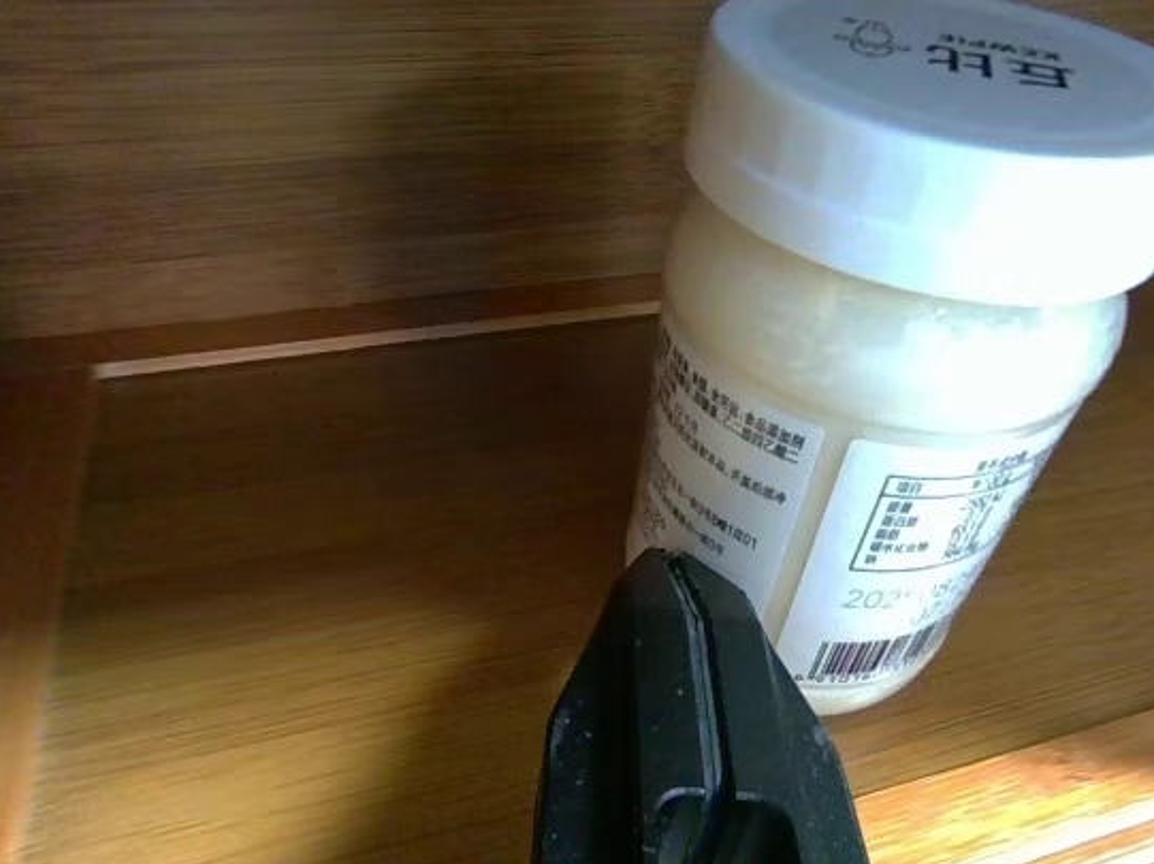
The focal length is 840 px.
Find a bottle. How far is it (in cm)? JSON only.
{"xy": [943, 182], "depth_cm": 8.0}
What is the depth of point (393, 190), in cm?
20.0
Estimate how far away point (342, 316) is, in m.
0.215
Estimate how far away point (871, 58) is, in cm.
8.5
